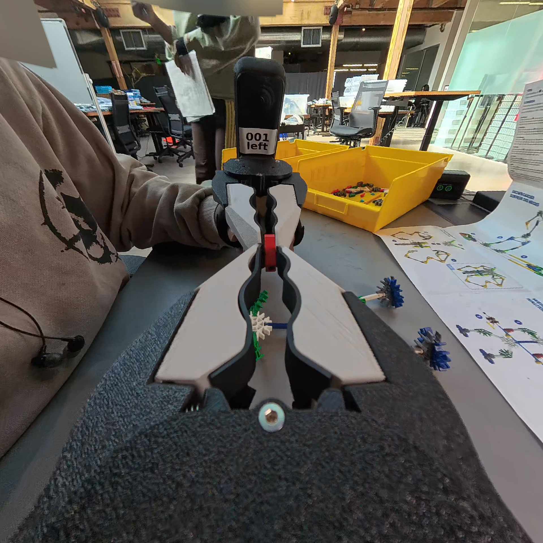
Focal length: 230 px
Looking at the green-and-white snowflake build at pixel (x=258, y=321) and the point at (x=113, y=124), what sits nearer the lens is the green-and-white snowflake build at pixel (x=258, y=321).
The z-distance from the camera to the grey table at pixel (x=338, y=258) is 14.4 inches.
The actual distance between the grey table at pixel (x=338, y=258) and the green-and-white snowflake build at pixel (x=258, y=321) is close to 7.5 inches.
